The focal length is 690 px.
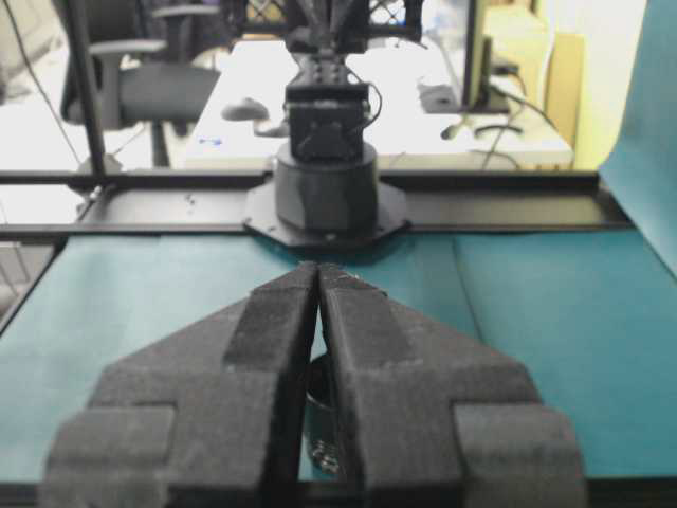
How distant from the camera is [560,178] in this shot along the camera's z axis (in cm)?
76.1

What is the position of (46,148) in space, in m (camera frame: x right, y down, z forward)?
(-1.087, -0.435, 2.592)

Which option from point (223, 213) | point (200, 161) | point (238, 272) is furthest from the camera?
point (200, 161)

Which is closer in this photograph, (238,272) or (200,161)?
(238,272)

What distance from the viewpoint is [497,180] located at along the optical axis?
762 millimetres

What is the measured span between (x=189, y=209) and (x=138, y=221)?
0.056 metres

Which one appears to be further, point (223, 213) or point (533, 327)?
point (223, 213)

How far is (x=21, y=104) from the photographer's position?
3.029 meters

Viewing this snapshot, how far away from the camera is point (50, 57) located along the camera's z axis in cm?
346.7

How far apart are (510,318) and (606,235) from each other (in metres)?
0.193

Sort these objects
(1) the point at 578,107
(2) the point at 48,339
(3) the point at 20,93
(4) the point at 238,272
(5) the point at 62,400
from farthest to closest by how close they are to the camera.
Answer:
(3) the point at 20,93
(1) the point at 578,107
(4) the point at 238,272
(2) the point at 48,339
(5) the point at 62,400

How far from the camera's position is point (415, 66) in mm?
1386

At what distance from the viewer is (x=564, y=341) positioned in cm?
51.9

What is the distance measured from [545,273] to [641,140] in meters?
0.178

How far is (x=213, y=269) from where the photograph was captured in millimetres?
614

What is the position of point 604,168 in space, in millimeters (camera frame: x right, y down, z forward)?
(294, -104, 747)

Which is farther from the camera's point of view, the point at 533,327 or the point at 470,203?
the point at 470,203

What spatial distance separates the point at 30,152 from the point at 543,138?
2.091 metres

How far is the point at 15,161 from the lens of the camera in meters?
2.488

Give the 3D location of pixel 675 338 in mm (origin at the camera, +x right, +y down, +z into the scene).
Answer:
(261, 57, 525)

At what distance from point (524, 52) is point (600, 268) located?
4.891 ft

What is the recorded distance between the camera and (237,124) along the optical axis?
42.87 inches

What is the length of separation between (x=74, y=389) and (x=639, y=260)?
49.2 cm
